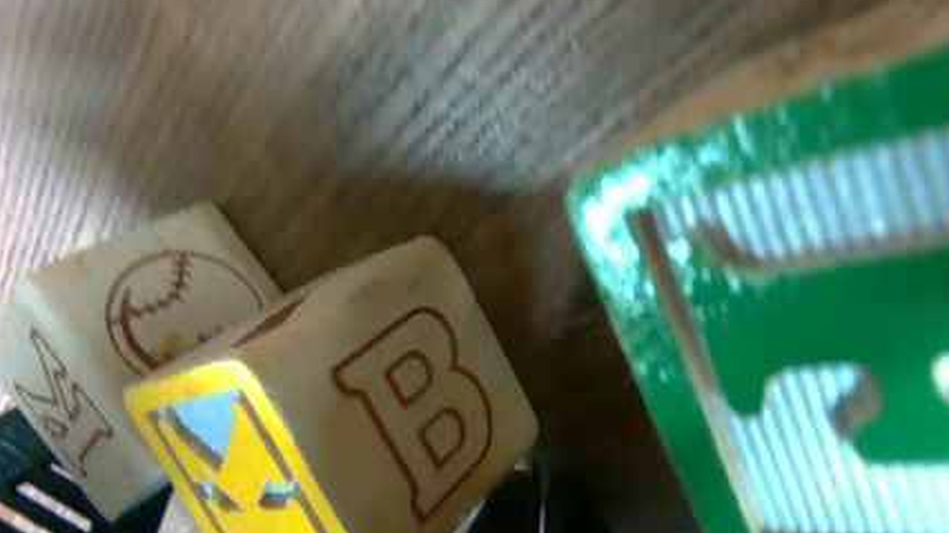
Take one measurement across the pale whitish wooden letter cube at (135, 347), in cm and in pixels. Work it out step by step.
Actual size ~ 3.7 cm
Opposite edges: (34, 425), (253, 257)
Apparent size = sqrt((253 - 34)**2 + (425 - 257)**2) = 276 px
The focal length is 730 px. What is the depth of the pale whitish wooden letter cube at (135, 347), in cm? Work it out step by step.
Distance from the camera = focal length * actual size / apparent size = 730 * 3.7 / 276 = 9.8 cm
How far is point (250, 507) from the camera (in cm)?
7.6
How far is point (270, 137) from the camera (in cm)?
9.7
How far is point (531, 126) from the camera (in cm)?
7.6
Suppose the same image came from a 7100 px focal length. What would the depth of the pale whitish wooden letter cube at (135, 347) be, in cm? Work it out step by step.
Distance from the camera = focal length * actual size / apparent size = 7100 * 3.7 / 276 = 95.2 cm
